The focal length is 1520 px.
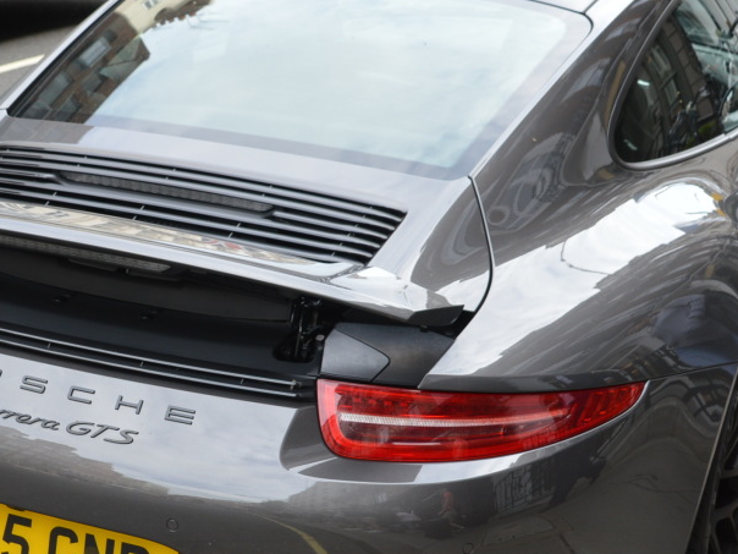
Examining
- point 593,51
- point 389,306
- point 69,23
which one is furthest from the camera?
point 69,23

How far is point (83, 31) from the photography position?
362 centimetres

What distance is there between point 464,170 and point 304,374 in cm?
63

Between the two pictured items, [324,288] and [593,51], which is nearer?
[324,288]

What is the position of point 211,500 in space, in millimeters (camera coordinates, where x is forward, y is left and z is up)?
(2354, 245, -350)

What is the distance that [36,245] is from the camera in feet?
8.36

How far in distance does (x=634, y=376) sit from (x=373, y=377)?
52cm

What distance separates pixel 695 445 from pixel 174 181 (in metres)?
1.08

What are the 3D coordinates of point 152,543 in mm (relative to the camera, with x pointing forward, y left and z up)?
(2420, 350, -431)

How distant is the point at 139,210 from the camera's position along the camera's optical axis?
2764 mm

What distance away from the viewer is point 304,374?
244cm

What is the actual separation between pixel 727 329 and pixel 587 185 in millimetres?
390

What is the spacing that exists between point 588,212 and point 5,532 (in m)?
1.24

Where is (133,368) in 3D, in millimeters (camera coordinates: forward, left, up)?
(2481, 388, -151)

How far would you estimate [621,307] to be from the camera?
108 inches

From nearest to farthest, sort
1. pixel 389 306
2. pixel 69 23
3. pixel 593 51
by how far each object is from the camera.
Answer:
pixel 389 306, pixel 593 51, pixel 69 23

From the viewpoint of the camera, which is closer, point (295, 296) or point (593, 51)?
point (295, 296)

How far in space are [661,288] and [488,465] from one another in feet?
2.06

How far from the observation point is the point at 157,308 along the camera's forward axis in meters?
2.61

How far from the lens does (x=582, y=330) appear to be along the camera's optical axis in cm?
262

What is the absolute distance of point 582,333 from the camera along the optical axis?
262 cm

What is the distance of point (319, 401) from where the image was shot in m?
2.41
